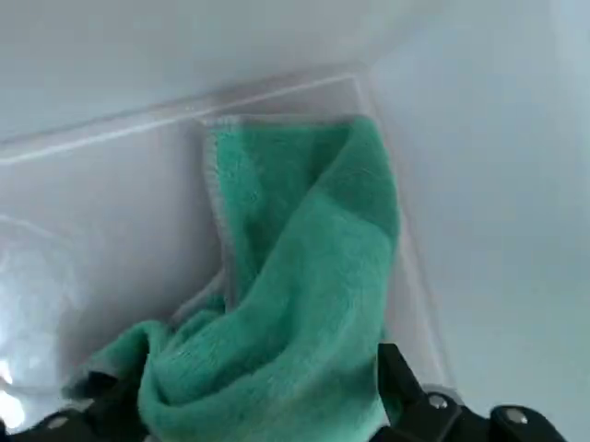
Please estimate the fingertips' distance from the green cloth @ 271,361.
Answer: Roughly 3.8 cm
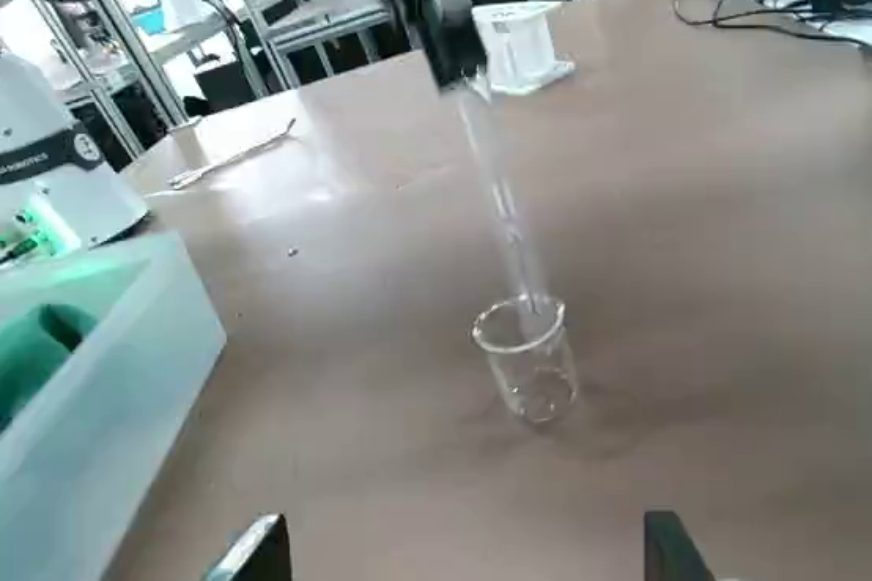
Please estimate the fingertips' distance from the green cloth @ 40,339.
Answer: Roughly 43.3 cm
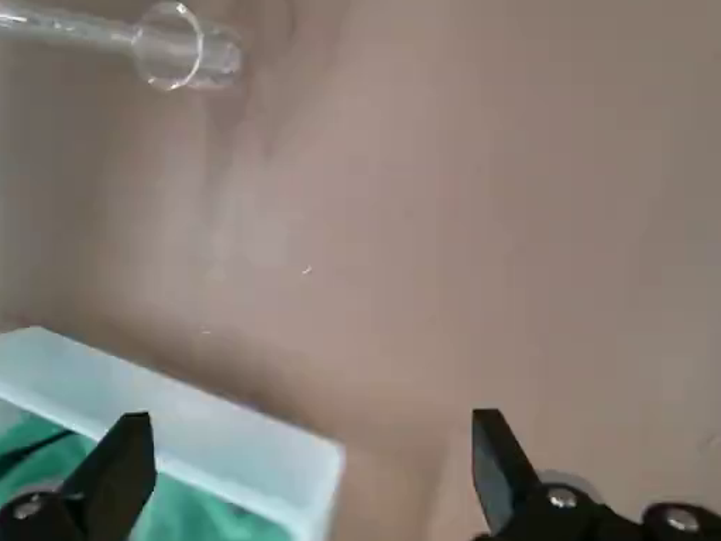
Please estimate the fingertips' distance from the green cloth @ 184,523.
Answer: Roughly 30.2 cm
